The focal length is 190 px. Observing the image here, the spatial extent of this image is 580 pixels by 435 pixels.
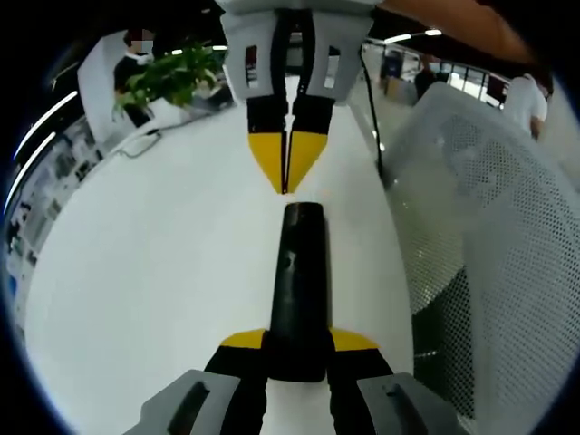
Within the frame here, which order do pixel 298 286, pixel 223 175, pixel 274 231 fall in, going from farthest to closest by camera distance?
pixel 223 175 > pixel 274 231 > pixel 298 286

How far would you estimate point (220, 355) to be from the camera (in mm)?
69

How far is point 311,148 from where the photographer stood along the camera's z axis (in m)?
0.105

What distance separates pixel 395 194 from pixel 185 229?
26.2 centimetres

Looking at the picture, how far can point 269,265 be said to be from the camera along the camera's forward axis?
0.527 ft

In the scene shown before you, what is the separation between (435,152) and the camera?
17.4 centimetres

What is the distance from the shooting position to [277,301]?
0.131 meters

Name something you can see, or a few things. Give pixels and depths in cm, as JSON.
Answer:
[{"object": "white table", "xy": [154, 272], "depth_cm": 15.6}]

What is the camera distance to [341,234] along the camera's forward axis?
0.581 feet

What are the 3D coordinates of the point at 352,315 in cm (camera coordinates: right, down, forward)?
(3.9, 6.1, 13.1)

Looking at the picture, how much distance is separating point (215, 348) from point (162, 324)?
0.058 m

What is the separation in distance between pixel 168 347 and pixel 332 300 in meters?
0.145

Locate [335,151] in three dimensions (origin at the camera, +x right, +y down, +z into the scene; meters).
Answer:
(0.055, -0.127, 0.273)

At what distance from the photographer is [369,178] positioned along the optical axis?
9.08 inches

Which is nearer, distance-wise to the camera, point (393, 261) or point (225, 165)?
point (393, 261)

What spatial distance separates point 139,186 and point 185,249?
23.9cm

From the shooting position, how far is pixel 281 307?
0.127 m

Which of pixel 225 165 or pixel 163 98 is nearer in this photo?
pixel 225 165
